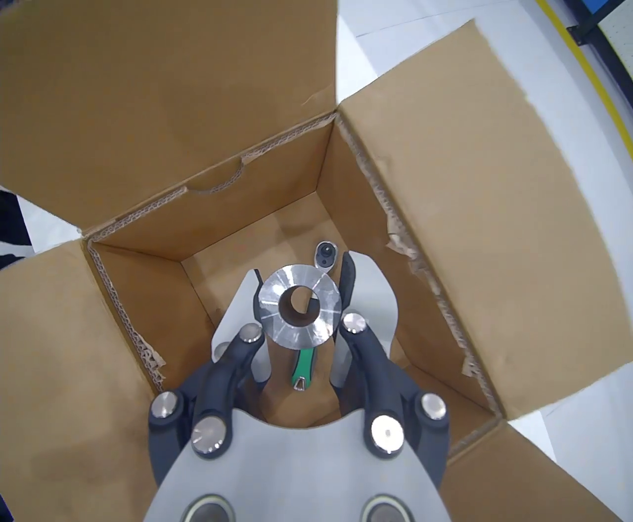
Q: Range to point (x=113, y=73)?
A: 10.1 cm
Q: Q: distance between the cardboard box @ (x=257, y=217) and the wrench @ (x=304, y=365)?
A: 20.6 cm
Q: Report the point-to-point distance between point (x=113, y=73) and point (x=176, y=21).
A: 3.8 cm
